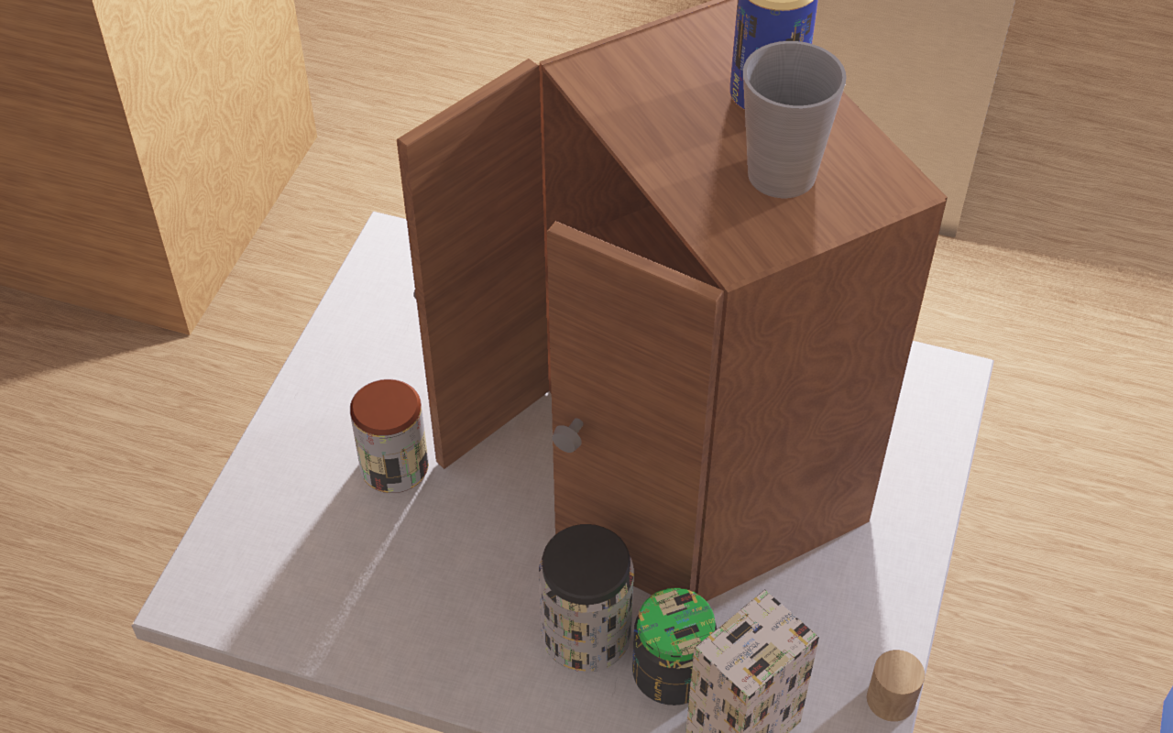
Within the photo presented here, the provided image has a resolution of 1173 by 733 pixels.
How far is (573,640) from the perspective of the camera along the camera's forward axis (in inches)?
60.25

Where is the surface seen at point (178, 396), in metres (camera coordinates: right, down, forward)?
(-0.660, 0.048, 2.601)

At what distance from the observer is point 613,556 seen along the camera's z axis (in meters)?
1.502

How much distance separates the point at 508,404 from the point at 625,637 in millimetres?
316

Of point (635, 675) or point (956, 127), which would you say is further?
point (956, 127)

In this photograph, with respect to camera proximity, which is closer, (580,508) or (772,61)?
(772,61)

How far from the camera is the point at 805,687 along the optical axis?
4.881 ft

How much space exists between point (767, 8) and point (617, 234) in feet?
1.244

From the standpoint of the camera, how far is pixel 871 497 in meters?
1.656

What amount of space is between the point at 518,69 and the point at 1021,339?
148.4cm

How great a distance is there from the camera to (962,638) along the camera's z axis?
7.600 feet

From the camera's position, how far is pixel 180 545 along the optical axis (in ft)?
5.495

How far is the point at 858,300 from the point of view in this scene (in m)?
1.370

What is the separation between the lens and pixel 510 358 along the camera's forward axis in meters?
1.700

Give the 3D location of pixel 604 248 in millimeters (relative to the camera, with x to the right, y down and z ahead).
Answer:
(14, -95, 1295)

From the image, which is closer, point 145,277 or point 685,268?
point 685,268

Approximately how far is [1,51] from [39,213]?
337 millimetres
